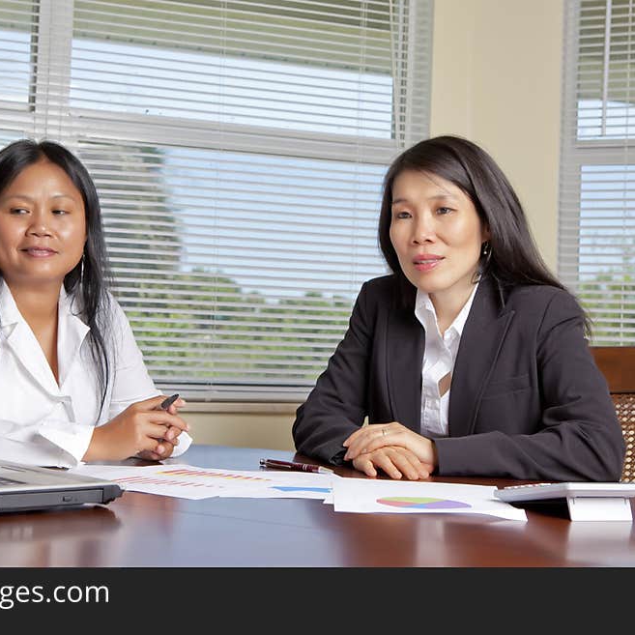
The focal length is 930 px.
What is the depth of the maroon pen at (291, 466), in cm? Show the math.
Edges: (259, 463), (331, 471)
True size parallel to the image plane ≈ 11.6 cm
Size in the image = √((331 − 259)² + (471 − 463)²) = 72 px
Distance from the camera = focal length × true size / size in the image = 930 × 11.6 / 72 = 149.8 cm
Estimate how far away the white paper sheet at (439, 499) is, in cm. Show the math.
Edges: (330, 500), (523, 510)
True size parallel to the image plane ≈ 23.9 cm
Size in the image = √((523 − 330)² + (510 − 500)²) = 193 px
Distance from the camera = focal length × true size / size in the image = 930 × 23.9 / 193 = 115.2 cm
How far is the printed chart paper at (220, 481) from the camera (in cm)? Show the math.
Edges: (74, 471), (332, 487)
True size parallel to the image plane ≈ 35.0 cm
Size in the image = √((332 − 74)² + (487 − 471)²) = 258 px
Distance from the camera = focal length × true size / size in the image = 930 × 35.0 / 258 = 126.2 cm
